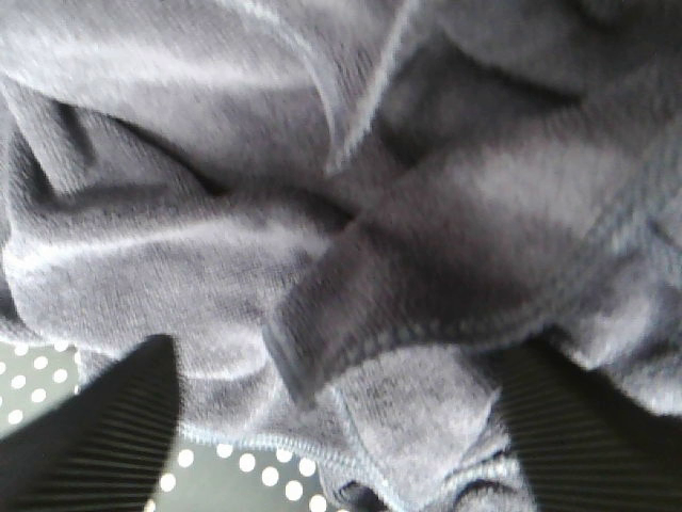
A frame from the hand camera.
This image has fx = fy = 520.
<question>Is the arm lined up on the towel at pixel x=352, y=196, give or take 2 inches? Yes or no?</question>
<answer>Yes.</answer>
